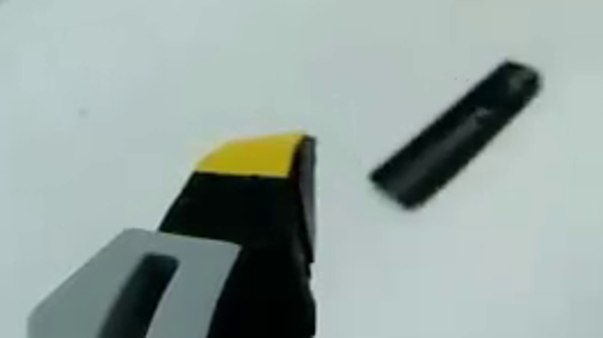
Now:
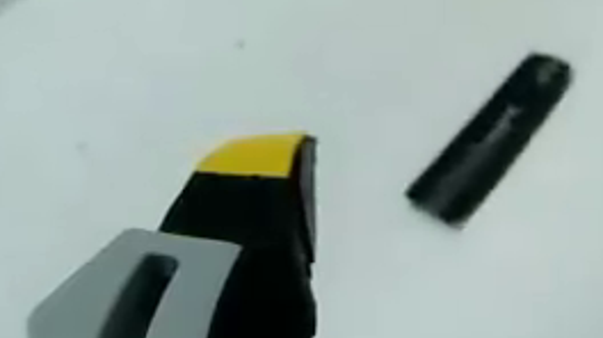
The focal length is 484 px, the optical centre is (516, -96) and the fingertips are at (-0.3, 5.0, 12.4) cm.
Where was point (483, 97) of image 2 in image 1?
[454, 98]
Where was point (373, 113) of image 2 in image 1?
[354, 105]
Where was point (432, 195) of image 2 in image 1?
[394, 180]
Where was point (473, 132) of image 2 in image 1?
[440, 129]
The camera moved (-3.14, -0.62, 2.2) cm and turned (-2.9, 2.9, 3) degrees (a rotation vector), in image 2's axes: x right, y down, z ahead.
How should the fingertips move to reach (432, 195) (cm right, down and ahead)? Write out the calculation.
Same point in image 1: (394, 180)
Lens distortion: too large to triangulate
Depth by eye ≈ 24.2 cm
Right of the camera ≈ -4.9 cm
Down from the camera ≈ 16.9 cm
Offset = (right, down, depth) - fingertips = (-4.9, 16.9, 24.2) - (-0.3, 5.0, 12.4) = (-4.6, 11.9, 11.8) cm
Would closing now pinch that exact spot? no
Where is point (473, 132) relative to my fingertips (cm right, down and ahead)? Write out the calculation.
Same point in image 1: (440, 129)
Lens distortion: significant, but it mostly cancels in the depth
Corrected for the turn = (440, 129) rotated by (2.9, -2.9, -3) degrees = (428, 106)
Shift in x = 428 - 473 = -45 px
Pixels from centre = 428 - 516 = -88 px
Depth = (focal length · move right - pixels from centre · move ahead) / shift = (484 · (-3.14) - (-88) · 2.2) / (-45) = (-1519.76 - (-193.6)) / (-45) = -1326.16 / (-45) = 29.5 cm
Right of the camera ≈ -2.9 cm
Down from the camera ≈ 15.1 cm
Offset = (right, down, depth) - fingertips = (-2.9, 15.1, 29.5) - (-0.3, 5.0, 12.4) = (-2.6, 10.1, 17.1) cm
Would closing now pinch that exact spot? no
